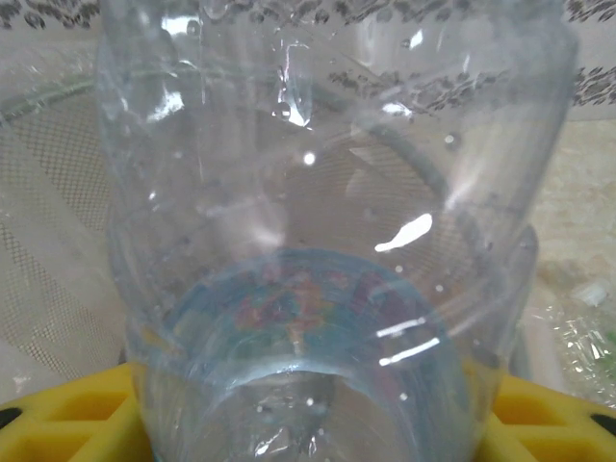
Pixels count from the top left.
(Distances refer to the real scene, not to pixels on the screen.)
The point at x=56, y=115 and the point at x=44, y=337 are 0.119 metres apart.
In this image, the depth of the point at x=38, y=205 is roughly 0.181 metres.
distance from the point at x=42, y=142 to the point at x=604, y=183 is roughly 0.650 metres
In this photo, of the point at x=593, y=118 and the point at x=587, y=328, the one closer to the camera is the point at x=587, y=328.
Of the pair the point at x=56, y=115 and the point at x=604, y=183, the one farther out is the point at x=604, y=183.
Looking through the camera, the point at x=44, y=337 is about 0.204 metres away.
